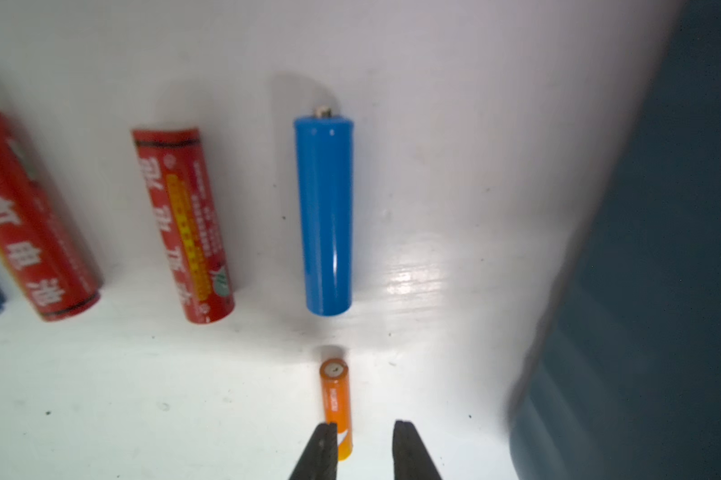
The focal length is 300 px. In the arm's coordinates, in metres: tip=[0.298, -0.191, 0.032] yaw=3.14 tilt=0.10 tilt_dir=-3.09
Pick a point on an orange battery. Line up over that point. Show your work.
Orange battery: at (337, 405)
Going straight down, the gripper lands at: (363, 376)
Error right in the image ≈ -0.011 m
Error up in the image ≈ -0.005 m
Image right, in the arm's axes = (cos(yaw), sin(yaw)) = (cos(3.14), sin(3.14)) = (-1.000, 0.002)
Image up, in the arm's axes = (-sin(yaw), cos(yaw)) = (-0.002, -1.000)
Move = error right × image right + error up × image up = -0.011 × (-1.000, 0.002) + (-0.005) × (-0.002, -1.000) = (0.011, 0.005) m
New position = tip + move = (0.298, -0.191) + (0.011, 0.005) = (0.309, -0.186) m
Length of the move = √(0.011² + 0.005²) = 0.012 m
Already lined up (within 0.02 m)? 0.012 < 0.02, so yes
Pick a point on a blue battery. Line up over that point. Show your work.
Blue battery: at (323, 213)
Going straight down, the gripper lands at: (363, 376)
Error right in the image ≈ -0.010 m
Error up in the image ≈ 0.066 m
Image right, in the arm's axes = (cos(yaw), sin(yaw)) = (cos(3.14), sin(3.14)) = (-1.000, 0.002)
Image up, in the arm's axes = (-sin(yaw), cos(yaw)) = (-0.002, -1.000)
Move = error right × image right + error up × image up = -0.010 × (-1.000, 0.002) + 0.066 × (-0.002, -1.000) = (0.010, -0.066) m
New position = tip + move = (0.298, -0.191) + (0.010, -0.066) = (0.308, -0.257) m
Length of the move = √(0.010² + (-0.066)²) = 0.067 m
Already lined up (within 0.02 m)? 0.067 ≥ 0.02, so no
